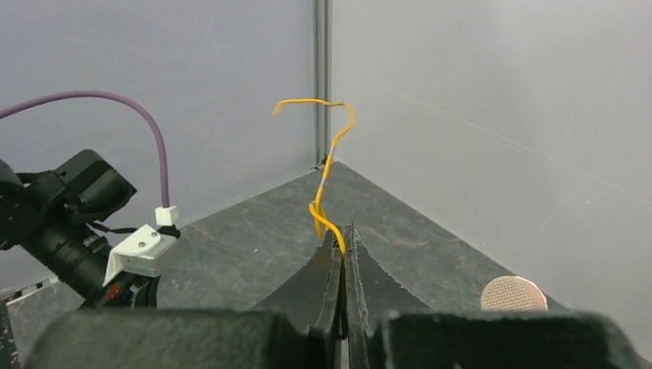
measured distance the surface at (491, 231) to the surface at (313, 199) ... 38cm
measured distance the surface at (419, 117) to the surface at (643, 6) ... 39cm
measured distance the surface at (325, 263) to the surface at (194, 129) ... 78cm
extra camera distance the surface at (194, 129) compared to the surface at (643, 6) ... 38cm
the surface at (325, 263) depth estimate ... 11cm
